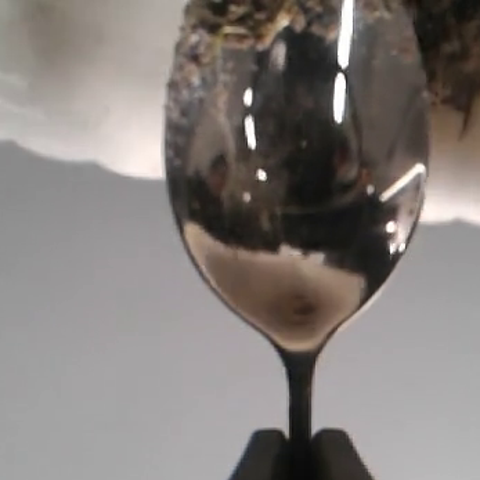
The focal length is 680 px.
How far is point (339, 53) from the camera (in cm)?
10.1
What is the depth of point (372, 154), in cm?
10.6
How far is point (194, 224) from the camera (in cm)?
10.9
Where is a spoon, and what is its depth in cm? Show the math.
Location: (298, 107)
Edge pixels: (177, 224), (415, 224)
Size in the image = 415 − 177 = 238 px
Actual size ≈ 3.8 cm
Depth = focal length × actual size / size in the image = 680 × 3.8 / 238 = 10.9 cm
